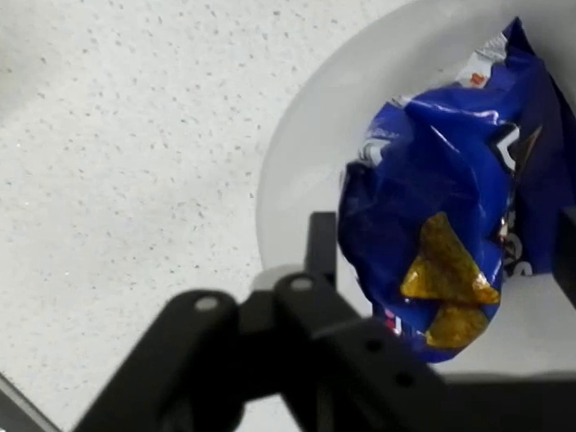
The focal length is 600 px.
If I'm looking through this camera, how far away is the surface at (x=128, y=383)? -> It's roughly 98 millimetres from the lens.
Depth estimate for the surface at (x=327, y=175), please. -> I'd estimate 293 millimetres.
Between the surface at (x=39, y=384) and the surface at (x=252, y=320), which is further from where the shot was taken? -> I think the surface at (x=39, y=384).
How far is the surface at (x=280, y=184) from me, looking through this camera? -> Somewhere near 304 millimetres.
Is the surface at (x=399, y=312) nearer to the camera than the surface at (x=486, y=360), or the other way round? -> The surface at (x=399, y=312), I think.
